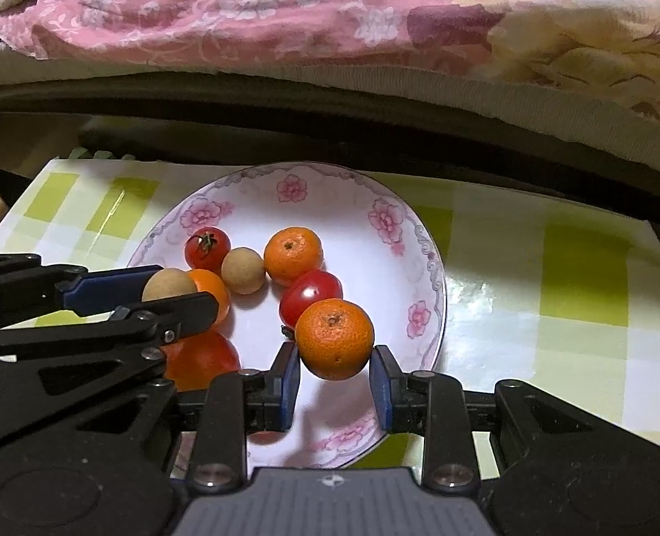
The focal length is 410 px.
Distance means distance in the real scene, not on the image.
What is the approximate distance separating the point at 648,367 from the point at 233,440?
0.221 meters

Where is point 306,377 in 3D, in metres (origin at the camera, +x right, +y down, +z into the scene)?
(-0.012, 0.057, 0.208)

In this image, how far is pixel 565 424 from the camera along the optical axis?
2.82 inches

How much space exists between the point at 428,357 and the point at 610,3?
176 mm

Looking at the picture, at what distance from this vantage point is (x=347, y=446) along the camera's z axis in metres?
0.164

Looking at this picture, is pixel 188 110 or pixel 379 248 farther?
pixel 188 110

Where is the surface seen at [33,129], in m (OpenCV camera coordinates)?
(-0.387, -0.179, 0.405)

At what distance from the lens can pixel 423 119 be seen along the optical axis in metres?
0.223

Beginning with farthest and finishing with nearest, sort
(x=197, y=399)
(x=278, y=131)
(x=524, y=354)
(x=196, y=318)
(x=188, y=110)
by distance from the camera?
1. (x=188, y=110)
2. (x=278, y=131)
3. (x=524, y=354)
4. (x=196, y=318)
5. (x=197, y=399)

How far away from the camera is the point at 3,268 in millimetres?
136

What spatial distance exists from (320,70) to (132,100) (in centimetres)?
19.7

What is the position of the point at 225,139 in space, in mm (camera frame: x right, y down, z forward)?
(-77, -95, 284)

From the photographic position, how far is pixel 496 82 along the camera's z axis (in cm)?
17.0

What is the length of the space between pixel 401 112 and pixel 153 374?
19.6 centimetres

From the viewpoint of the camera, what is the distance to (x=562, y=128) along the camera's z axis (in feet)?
0.588

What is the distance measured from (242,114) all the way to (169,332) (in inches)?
7.11

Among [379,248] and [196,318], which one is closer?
[196,318]

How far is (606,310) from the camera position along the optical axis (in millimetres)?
192

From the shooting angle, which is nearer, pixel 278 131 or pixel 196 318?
pixel 196 318

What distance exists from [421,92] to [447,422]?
0.181m

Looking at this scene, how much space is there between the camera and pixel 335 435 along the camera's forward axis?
0.178 meters

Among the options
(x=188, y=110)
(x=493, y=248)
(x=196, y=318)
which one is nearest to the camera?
(x=196, y=318)

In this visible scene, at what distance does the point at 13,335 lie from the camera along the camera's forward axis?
0.094 meters
